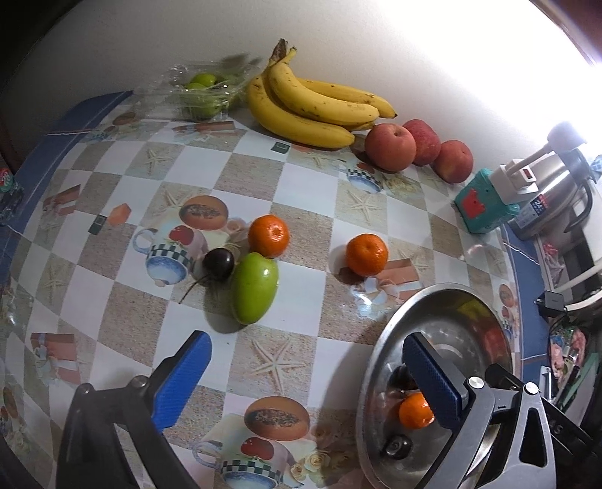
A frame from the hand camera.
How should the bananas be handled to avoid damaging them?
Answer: They should be lifted gently with a light grip so that they do not bruise.
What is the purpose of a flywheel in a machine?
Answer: A flywheel stores rotational energy and helps to keep the speed of a machine steady.
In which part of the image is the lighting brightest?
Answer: The upper right.
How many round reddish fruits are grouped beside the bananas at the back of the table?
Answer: Three.
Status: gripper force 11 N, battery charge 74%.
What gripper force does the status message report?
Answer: The status message reports a gripper force of 11 N.
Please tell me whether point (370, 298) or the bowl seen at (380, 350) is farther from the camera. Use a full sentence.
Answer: Of point (370, 298) and the bowl seen at (380, 350), the more distant from the viewpoint is point (370, 298).
